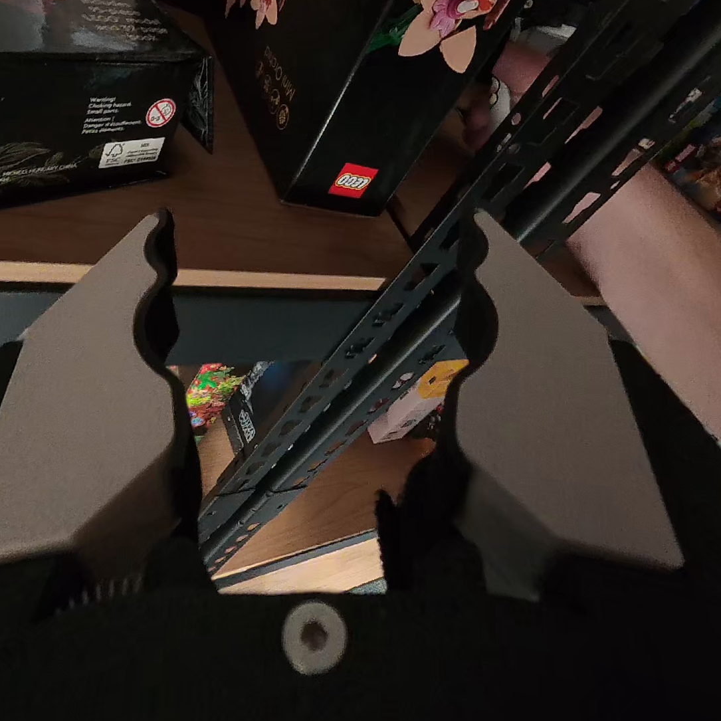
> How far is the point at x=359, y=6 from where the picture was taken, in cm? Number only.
19.3
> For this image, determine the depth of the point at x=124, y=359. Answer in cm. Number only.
8.4
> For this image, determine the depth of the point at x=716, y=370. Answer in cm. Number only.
37.3
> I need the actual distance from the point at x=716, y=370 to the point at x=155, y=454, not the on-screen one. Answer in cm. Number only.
39.4
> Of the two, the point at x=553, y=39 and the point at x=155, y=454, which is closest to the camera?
point at x=155, y=454
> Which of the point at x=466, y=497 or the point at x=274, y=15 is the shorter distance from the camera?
point at x=466, y=497
